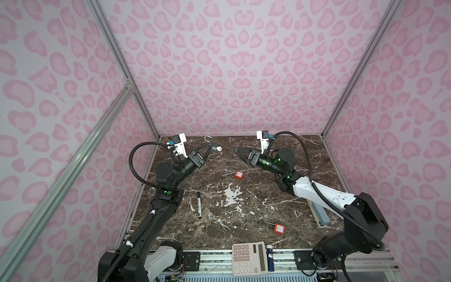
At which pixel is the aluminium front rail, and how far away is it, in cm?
(214, 262), 76.2 cm
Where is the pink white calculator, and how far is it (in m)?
(247, 259), 0.737 m
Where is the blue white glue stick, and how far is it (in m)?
(270, 261), 0.726 m
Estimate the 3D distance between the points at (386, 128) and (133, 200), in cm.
131.1
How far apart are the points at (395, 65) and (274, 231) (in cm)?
88.9
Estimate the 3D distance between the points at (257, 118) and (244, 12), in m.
0.574
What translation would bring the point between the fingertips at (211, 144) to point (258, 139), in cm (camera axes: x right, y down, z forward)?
18.3, -2.2, 0.5
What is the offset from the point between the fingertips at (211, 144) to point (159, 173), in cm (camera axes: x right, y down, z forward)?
-14.2, 9.2, -14.0
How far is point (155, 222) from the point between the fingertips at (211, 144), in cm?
32.0
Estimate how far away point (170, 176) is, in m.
0.542
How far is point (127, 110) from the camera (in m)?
0.949
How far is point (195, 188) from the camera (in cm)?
97.1
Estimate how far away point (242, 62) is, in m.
0.903
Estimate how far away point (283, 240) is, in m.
0.803
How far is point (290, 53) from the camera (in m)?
0.874
